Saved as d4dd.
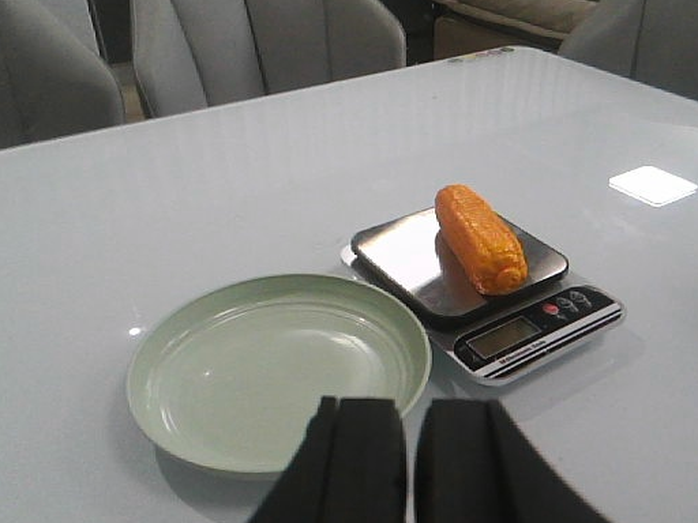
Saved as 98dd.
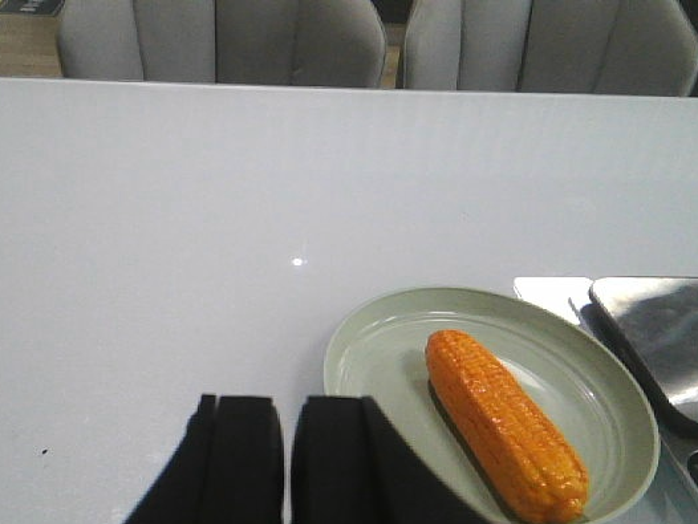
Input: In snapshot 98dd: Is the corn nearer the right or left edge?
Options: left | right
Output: right
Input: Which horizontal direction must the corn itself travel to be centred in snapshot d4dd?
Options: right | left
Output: left
